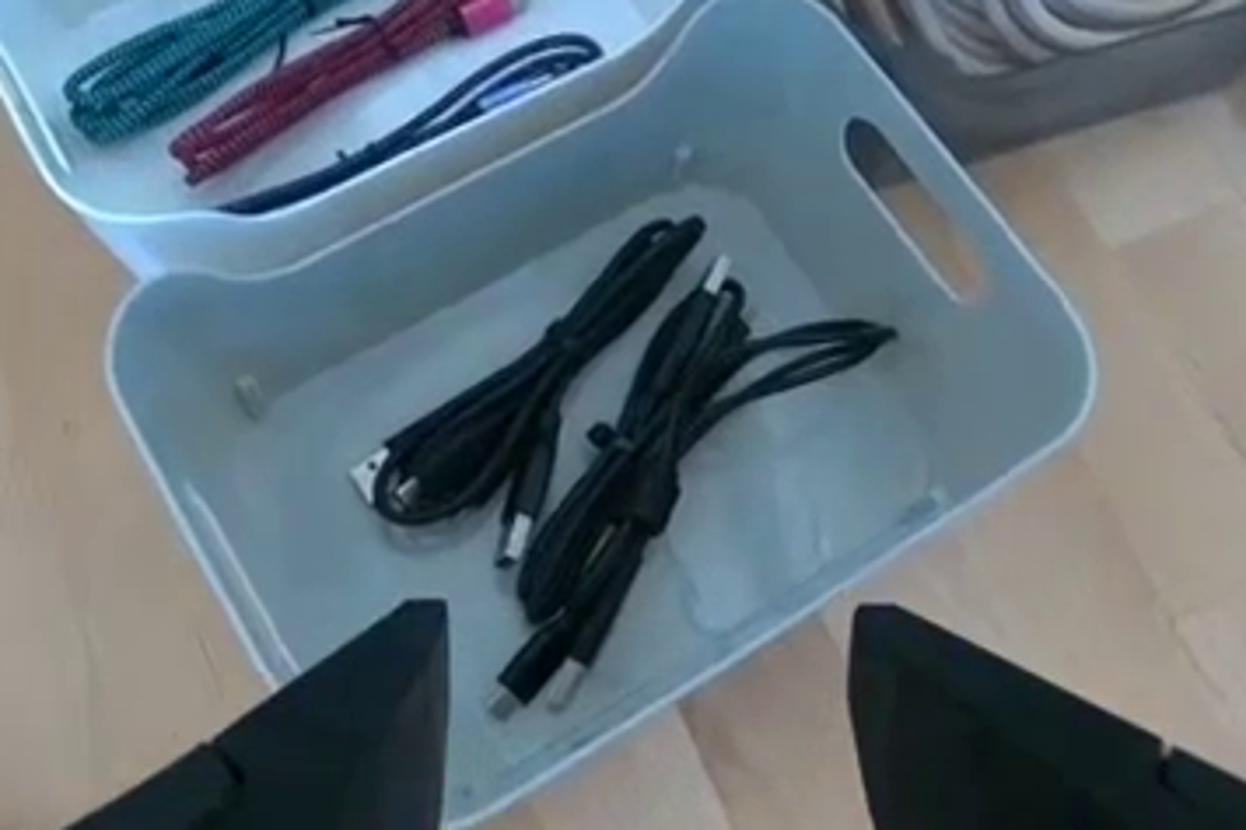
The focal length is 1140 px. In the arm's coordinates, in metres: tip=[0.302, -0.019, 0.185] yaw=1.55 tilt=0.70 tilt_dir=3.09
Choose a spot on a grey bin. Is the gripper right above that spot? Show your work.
Grey bin: pixel (981, 358)
Where the gripper would land: (576, 784)
Gap right in the image ≈ 0.101 m
Gap up in the image ≈ 0.101 m
Image right, in the arm's axes = (cos(yaw), sin(yaw)) = (cos(1.55), sin(1.55)) = (0.021, 1.000)
Image up, in the arm's axes = (-sin(yaw), cos(yaw)) = (-1.000, 0.021)
Move = gap right × image right + gap up × image up = 0.101 × (0.021, 1.000) + 0.101 × (-1.000, 0.021) = (-0.099, 0.103) m
Target = tip + move = (0.302, -0.019) + (-0.099, 0.103) = (0.203, 0.084) m
Length of the move = √((-0.099)² + 0.103²) = 0.143 m
Lined up (within 0.02 m)? 0.143 ≥ 0.02, so no
